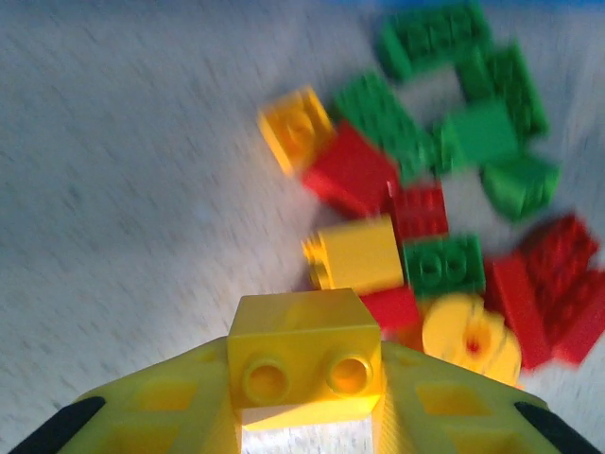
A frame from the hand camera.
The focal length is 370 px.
Prompt: On a mirror-reversed display of this view, which side of the green brick at x=419, y=40 would the yellow brick at x=303, y=349 show up on, right or left?
A) right
B) left
Response: A

Prompt: Cutting the print down the middle and keeping only the left piece, would you still have most of the green brick at x=419, y=40?
A) no
B) yes
Response: A

Prompt: Suppose someone insists the yellow brick at x=303, y=349 is not farther from the camera than the yellow lego at x=352, y=254. Are they right or wrong?
A) wrong
B) right
Response: B

